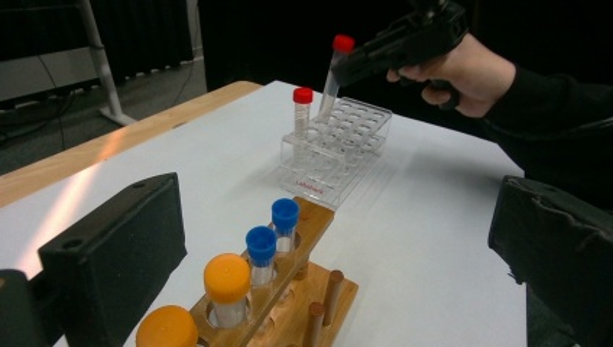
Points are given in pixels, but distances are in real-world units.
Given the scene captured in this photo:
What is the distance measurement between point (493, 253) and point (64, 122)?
6.794 feet

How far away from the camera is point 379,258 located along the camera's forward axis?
31.7 centimetres

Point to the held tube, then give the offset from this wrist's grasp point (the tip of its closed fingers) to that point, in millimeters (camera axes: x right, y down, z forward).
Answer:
[333, 77], offset (21, -117, 243)

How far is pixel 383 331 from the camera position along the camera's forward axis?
0.254 metres

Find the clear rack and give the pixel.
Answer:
[340, 148]

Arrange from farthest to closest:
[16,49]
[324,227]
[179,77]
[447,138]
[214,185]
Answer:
1. [179,77]
2. [16,49]
3. [447,138]
4. [214,185]
5. [324,227]

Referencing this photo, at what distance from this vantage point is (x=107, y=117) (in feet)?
5.750

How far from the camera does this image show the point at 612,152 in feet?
1.045

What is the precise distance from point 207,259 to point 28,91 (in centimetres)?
166.3

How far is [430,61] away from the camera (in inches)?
12.60

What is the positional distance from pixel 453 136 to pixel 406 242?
0.292m

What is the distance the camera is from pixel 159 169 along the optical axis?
0.406m

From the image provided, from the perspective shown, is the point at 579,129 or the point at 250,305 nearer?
the point at 250,305

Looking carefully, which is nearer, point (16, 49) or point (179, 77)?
point (16, 49)

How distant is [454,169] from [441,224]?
131 millimetres

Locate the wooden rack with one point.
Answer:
(289,288)

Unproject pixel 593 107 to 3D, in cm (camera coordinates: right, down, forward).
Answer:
(28.9, -6.7, 31.4)

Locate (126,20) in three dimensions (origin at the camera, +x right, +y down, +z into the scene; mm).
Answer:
(-1181, -1005, 2044)

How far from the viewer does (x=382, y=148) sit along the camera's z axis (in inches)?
19.26

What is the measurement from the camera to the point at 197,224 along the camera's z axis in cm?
33.4
